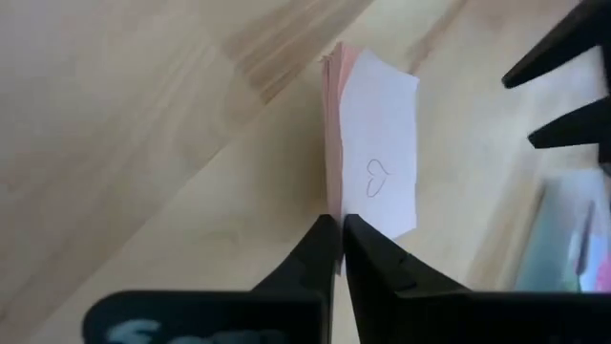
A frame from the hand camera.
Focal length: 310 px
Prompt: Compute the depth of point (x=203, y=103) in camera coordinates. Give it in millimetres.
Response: roughly 106 mm

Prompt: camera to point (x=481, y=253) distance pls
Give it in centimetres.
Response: roughly 23.5 cm

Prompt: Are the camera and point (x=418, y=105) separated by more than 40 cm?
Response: no

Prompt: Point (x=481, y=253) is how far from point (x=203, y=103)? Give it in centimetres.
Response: roughly 23.0 cm

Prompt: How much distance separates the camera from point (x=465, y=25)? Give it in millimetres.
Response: roughly 221 mm

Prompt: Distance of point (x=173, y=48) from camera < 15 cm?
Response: yes

